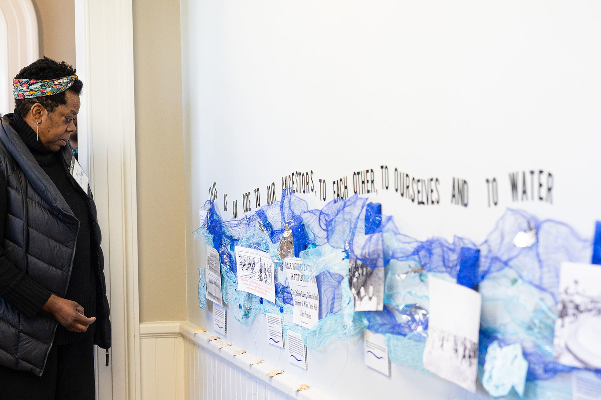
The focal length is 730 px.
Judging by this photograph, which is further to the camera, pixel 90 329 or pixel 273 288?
pixel 90 329

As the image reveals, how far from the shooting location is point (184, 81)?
259 cm

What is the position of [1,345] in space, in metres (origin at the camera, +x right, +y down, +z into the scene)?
(-0.85, 0.41, 2.08)

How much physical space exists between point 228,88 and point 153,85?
1.64 feet

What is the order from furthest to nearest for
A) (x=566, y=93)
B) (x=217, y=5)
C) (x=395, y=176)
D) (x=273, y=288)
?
(x=217, y=5) → (x=273, y=288) → (x=395, y=176) → (x=566, y=93)

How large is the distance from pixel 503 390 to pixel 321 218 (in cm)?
66

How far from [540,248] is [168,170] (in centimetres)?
178

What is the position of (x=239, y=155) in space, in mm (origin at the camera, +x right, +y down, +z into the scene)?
(-182, -133, 2151)

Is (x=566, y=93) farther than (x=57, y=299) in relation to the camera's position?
No

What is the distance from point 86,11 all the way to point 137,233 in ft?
2.61

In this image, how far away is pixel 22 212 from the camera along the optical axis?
2099mm

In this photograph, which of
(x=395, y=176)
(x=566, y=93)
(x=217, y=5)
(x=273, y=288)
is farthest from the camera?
(x=217, y=5)

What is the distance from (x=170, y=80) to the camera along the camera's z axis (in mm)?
2614

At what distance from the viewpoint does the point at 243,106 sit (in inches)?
82.9

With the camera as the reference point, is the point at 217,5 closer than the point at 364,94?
No

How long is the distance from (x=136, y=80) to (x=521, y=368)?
1870 mm

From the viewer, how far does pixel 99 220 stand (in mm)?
2551

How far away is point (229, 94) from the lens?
2.20 meters

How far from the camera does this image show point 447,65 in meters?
1.26

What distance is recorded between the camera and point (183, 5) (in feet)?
8.42

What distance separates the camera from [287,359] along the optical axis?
1918mm

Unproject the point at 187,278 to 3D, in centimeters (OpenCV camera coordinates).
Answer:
(-41, 29, 265)

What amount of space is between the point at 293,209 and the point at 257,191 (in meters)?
0.25
